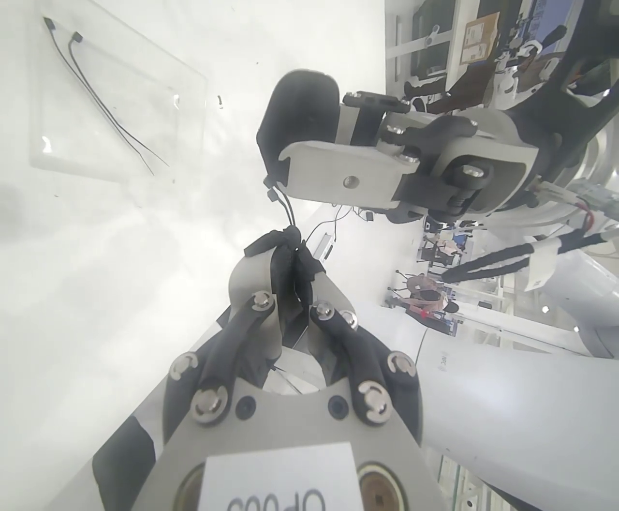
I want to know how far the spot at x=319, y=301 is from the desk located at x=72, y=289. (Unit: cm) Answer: 20.4 cm
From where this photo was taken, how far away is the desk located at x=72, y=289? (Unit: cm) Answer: 17.1 cm
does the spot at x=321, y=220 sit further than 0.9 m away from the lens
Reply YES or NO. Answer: YES
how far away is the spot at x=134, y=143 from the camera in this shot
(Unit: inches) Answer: 7.2 in
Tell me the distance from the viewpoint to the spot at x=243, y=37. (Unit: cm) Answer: 23.9 cm
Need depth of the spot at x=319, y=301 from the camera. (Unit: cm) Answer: 9.1 cm
